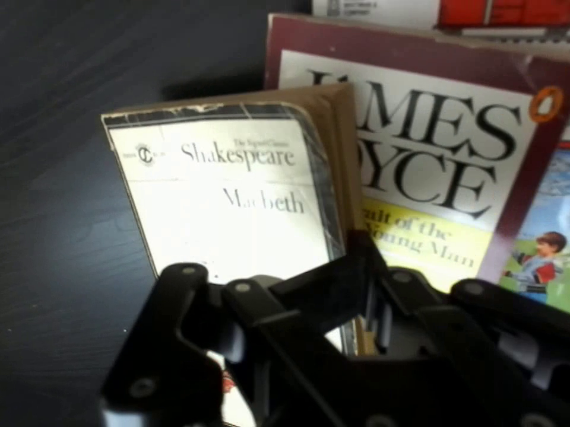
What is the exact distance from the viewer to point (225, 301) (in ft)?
0.377

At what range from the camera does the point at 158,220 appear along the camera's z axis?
20.5 centimetres

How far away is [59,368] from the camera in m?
0.334

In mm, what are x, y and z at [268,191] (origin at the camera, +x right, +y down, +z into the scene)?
(-6, -8, 161)

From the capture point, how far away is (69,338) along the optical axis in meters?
0.314

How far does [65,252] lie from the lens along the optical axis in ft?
0.906

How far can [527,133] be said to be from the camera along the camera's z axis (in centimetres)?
14.9

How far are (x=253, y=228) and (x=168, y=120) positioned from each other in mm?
54

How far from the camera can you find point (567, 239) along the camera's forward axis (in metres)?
0.175

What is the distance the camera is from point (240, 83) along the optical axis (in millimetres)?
197

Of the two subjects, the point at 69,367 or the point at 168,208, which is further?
the point at 69,367

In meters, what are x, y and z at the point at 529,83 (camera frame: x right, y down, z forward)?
(0.079, -0.042, 0.143)

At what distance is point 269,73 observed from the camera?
178mm

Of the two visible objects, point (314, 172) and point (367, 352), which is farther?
point (314, 172)

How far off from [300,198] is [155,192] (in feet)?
0.248

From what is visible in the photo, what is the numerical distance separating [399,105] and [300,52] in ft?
0.142

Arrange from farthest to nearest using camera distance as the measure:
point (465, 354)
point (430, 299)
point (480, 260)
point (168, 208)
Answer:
point (168, 208) > point (480, 260) > point (430, 299) > point (465, 354)

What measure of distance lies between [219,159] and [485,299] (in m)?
0.101

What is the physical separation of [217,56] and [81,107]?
84 millimetres

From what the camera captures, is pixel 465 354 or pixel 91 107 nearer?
pixel 465 354

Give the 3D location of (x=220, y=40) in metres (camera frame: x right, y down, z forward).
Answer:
(-0.028, -0.076, 0.191)

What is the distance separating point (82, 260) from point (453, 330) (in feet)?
0.799

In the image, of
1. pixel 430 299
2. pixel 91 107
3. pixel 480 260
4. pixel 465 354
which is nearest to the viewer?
pixel 465 354
